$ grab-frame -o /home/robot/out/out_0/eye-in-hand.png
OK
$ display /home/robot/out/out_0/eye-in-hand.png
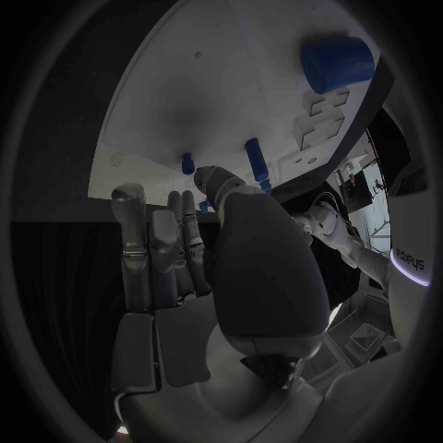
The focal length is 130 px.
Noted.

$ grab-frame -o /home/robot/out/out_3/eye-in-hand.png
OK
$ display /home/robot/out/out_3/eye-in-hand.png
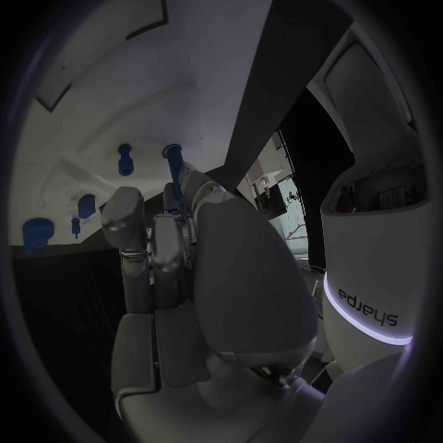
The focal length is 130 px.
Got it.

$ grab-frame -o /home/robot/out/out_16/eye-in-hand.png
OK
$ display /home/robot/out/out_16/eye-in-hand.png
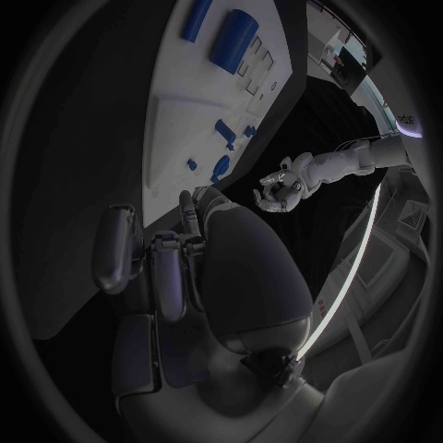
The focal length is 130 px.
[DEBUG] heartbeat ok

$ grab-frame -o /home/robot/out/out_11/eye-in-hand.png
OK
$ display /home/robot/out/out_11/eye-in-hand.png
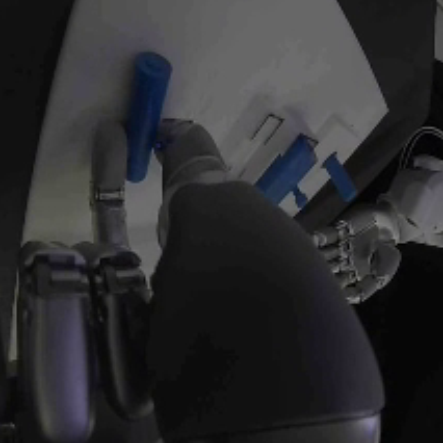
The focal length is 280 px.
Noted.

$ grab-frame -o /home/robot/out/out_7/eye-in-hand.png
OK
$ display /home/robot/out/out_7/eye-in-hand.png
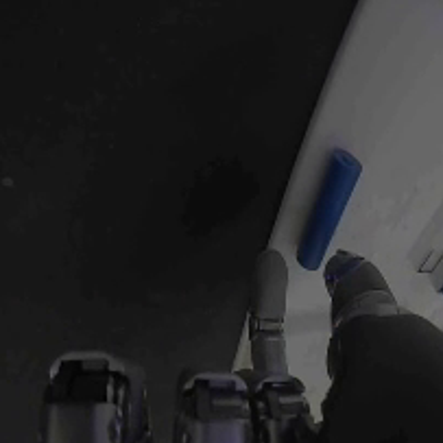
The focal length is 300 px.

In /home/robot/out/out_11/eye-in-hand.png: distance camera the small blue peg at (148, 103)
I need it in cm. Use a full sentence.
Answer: The z-distance from the camera to the small blue peg at (148, 103) is 10.5 centimeters.
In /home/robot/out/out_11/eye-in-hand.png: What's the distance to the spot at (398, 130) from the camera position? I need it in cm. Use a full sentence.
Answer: Measured from the camera, the spot at (398, 130) is 47.9 centimeters away.
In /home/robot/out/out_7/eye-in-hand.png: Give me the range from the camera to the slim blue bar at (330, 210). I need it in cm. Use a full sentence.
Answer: The distance between the lens and the slim blue bar at (330, 210) is 12.5 centimeters.
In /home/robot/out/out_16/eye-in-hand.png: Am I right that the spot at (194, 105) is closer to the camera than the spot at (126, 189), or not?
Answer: Yep
